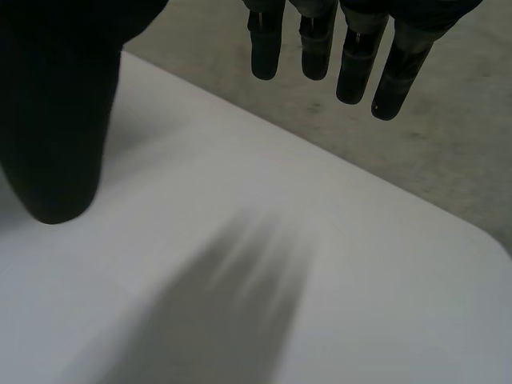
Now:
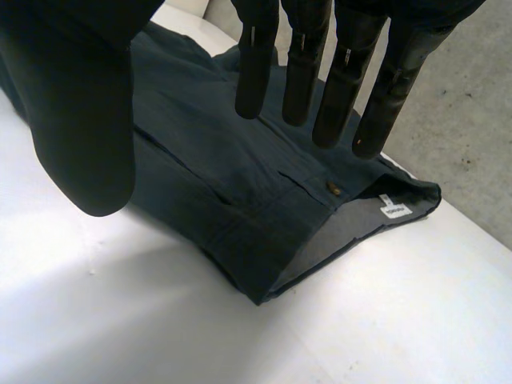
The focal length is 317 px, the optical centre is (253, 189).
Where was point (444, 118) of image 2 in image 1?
[288, 70]
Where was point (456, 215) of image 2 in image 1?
[317, 153]
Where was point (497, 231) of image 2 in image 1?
[350, 156]
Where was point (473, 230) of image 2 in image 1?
[331, 162]
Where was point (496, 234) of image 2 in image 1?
[350, 158]
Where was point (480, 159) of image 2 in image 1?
[324, 100]
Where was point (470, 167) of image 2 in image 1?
[319, 109]
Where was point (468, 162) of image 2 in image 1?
[316, 104]
